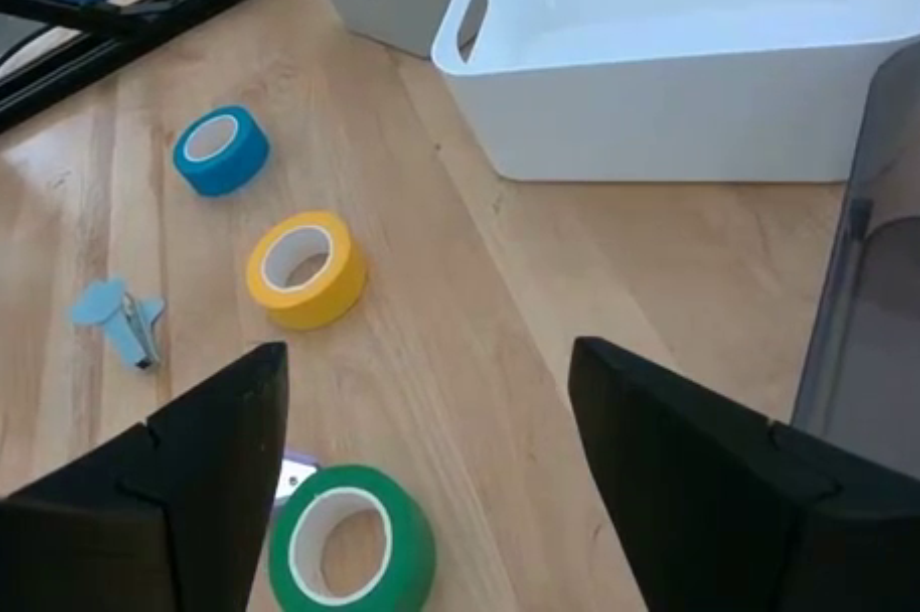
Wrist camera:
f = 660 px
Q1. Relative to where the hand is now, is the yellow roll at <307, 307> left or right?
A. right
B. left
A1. B

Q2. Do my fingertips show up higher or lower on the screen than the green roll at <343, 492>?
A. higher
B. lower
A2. A

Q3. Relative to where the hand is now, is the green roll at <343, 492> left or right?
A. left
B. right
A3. A

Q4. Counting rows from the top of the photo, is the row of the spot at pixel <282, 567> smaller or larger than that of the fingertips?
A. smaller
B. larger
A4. B

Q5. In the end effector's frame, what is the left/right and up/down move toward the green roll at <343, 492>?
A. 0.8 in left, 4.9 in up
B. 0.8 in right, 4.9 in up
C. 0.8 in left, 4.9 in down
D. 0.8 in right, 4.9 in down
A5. C

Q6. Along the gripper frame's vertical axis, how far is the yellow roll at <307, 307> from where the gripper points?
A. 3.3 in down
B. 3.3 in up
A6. A

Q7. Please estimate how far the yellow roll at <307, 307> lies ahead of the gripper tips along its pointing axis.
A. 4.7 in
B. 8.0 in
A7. B

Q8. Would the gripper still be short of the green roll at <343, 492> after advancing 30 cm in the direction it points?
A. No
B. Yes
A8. A

